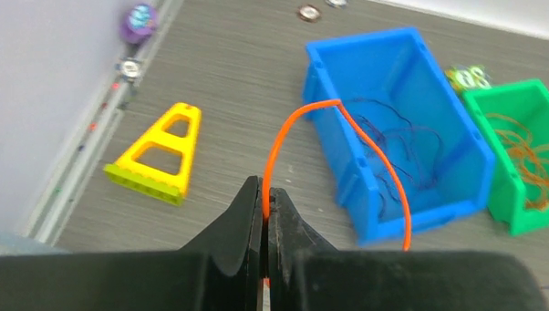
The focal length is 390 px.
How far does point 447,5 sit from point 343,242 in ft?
1.590

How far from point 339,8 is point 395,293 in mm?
706

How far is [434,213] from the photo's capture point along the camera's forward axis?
44.2 cm

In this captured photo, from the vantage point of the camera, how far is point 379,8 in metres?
0.686

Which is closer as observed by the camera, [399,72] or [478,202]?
[478,202]

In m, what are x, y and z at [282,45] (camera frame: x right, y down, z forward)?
(0.012, -0.176, 0.624)

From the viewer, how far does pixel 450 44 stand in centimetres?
65.6

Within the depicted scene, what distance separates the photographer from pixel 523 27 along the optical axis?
0.687m

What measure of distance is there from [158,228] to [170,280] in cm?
46.0

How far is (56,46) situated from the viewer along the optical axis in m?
0.480

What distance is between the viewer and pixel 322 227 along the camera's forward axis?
0.484 meters

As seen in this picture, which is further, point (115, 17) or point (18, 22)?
point (115, 17)

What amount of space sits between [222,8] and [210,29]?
2.09 inches

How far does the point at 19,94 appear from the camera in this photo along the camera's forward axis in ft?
1.439

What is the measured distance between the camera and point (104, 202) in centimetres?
47.9

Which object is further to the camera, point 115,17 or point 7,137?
point 115,17

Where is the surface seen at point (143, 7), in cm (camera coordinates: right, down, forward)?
(-21.0, -23.7, 62.4)

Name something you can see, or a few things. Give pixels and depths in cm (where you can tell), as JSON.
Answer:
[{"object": "blue bin", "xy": [444, 201]}, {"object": "desk", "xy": [234, 55], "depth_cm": 60.6}, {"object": "orange cable", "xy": [395, 178]}]
